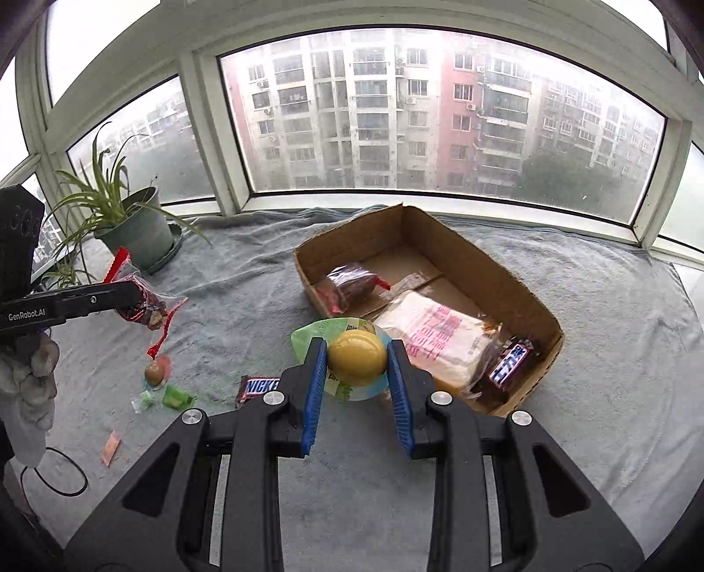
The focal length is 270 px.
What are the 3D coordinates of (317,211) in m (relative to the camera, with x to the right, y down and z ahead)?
(-0.059, -0.108, 0.430)

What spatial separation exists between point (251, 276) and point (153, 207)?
20.7cm

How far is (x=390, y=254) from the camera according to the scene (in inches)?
14.12

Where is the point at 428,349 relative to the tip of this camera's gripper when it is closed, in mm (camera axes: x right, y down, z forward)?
(59, 21, 77)

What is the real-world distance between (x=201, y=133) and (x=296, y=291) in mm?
302

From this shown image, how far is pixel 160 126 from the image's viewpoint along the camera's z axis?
0.381 metres

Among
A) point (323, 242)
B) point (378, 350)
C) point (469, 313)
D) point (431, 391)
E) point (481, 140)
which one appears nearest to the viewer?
point (431, 391)

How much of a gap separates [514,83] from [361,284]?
36.9 centimetres

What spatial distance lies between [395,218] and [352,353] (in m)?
0.270

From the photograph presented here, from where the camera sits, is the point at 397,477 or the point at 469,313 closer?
the point at 397,477

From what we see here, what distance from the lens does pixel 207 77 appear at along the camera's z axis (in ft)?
0.949

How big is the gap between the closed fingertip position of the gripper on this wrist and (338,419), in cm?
12.9

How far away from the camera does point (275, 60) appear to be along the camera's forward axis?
0.299m

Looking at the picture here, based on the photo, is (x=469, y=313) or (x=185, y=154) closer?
(x=469, y=313)

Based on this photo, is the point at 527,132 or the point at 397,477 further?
the point at 527,132

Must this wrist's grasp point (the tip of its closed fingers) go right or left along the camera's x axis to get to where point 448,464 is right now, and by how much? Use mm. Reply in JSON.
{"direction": "right", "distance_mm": 21}

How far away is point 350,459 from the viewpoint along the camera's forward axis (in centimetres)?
19.3

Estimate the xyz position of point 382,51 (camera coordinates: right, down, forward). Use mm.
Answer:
(40, -314, 278)

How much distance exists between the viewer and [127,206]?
368mm

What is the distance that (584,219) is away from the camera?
37.7 cm

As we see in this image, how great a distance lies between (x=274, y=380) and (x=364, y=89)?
392mm

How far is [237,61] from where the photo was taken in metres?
0.297

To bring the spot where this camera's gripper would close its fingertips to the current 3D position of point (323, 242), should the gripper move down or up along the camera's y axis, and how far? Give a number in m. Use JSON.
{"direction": "up", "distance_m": 0.077}

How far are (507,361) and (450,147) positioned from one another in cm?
32.3

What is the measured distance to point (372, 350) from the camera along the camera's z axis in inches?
4.26

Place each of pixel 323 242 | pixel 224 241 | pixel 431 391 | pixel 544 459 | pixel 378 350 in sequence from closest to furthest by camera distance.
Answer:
pixel 544 459 < pixel 431 391 < pixel 378 350 < pixel 323 242 < pixel 224 241

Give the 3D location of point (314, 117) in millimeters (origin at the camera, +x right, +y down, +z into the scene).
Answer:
(-61, -251, 370)
